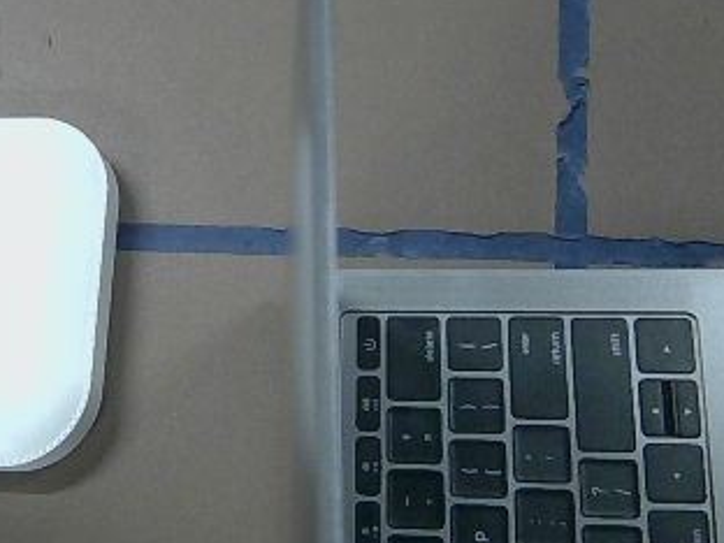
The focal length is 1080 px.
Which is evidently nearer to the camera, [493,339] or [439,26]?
[493,339]

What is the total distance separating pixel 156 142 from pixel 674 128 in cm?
17.1

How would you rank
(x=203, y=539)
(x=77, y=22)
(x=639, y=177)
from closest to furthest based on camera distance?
(x=203, y=539)
(x=639, y=177)
(x=77, y=22)

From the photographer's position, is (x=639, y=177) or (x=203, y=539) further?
(x=639, y=177)

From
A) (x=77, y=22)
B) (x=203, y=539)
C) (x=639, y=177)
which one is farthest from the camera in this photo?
(x=77, y=22)

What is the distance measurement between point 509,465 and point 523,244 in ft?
0.233

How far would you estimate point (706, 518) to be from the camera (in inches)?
12.88

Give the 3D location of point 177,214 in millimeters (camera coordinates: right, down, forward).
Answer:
(-63, -20, 365)

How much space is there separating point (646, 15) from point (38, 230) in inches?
8.46

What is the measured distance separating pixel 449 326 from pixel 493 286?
0.019 meters

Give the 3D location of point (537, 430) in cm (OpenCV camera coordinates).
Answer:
(5.3, 4.8, 33.7)

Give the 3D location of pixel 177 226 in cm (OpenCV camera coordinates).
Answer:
(-6.3, -1.5, 36.4)

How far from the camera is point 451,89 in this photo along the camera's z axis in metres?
0.371

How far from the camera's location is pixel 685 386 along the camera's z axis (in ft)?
1.109

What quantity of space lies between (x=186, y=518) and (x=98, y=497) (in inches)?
1.18

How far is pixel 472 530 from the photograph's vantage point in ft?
1.079

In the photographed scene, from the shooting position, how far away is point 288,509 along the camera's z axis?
337mm

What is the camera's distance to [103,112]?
0.376m

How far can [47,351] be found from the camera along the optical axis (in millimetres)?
342

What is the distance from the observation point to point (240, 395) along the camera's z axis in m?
0.347

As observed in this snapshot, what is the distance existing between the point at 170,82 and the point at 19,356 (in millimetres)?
110

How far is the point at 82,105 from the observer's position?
37.7cm

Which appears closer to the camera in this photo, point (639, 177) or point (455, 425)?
point (455, 425)
